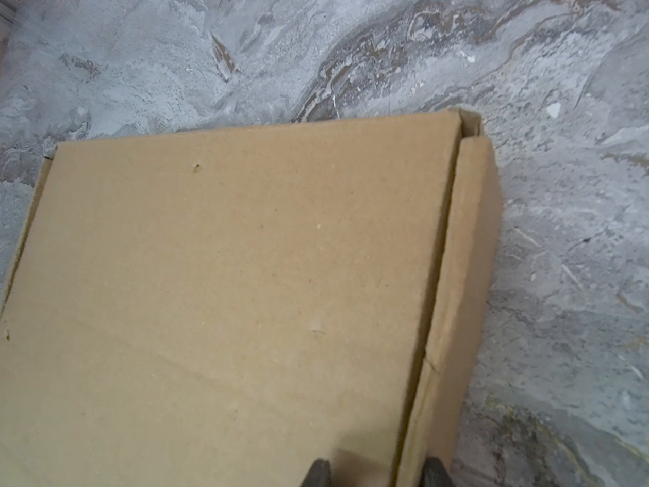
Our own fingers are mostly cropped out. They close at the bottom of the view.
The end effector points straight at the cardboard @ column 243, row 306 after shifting 0.044m left and 0.025m up.
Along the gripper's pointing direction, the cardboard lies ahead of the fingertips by 0.043m.
